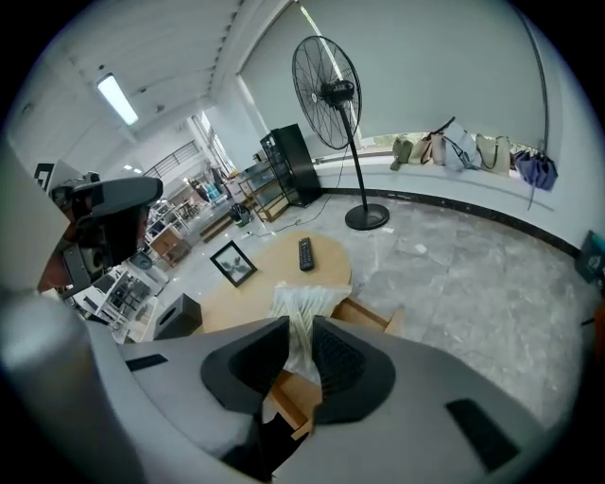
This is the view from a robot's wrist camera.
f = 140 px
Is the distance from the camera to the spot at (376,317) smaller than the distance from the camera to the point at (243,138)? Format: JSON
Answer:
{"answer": true}
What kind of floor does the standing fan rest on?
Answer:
It rests on a shiny grey floor with a marble-like pattern.
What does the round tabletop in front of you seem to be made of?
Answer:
It seems to be made of light-coloured wood.
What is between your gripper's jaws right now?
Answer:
A pale, whitish bundle that looks like crumpled cloth or strands is between my jaws.
